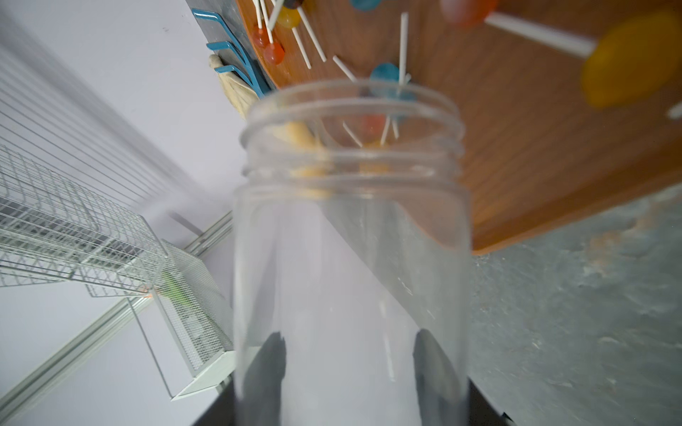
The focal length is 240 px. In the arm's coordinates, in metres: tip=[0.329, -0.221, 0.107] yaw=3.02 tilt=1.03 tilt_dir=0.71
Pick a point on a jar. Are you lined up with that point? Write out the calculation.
Jar: at (350, 258)
Where the gripper would land if it went straight down: (483, 193)
Error right in the picture: about -0.013 m
Error up in the picture: about 0.058 m (as if seen from straight overhead; perspective puts the point's pixel below the landing spot)
Picture right, in the arm's axes = (cos(yaw), sin(yaw)) = (cos(3.02), sin(3.02)) = (-0.993, 0.121)
Picture up, in the arm's axes = (-sin(yaw), cos(yaw)) = (-0.121, -0.993)
Move = error right * picture right + error up * picture up = -0.013 * (-0.993, 0.121) + 0.058 * (-0.121, -0.993) = (0.006, -0.059) m
New position = tip + move = (0.329, -0.221) + (0.006, -0.059) = (0.335, -0.280) m
Distance to move = sqrt(0.006^2 + (-0.059)^2) = 0.059 m
Lined up (within 0.02 m)? 0.059 >= 0.02, so no
